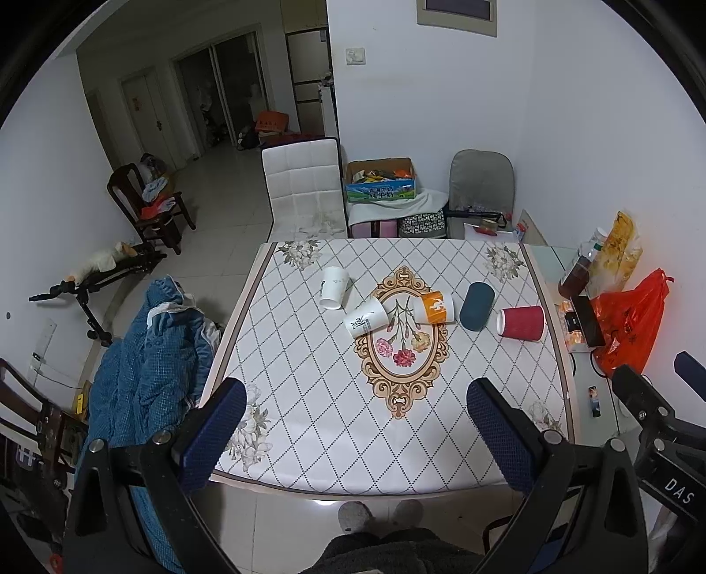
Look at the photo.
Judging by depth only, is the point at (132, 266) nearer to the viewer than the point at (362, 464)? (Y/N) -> N
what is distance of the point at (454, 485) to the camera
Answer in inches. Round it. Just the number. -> 16
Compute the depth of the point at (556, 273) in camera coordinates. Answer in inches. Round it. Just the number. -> 28
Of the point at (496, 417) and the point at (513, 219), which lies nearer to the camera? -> point at (496, 417)
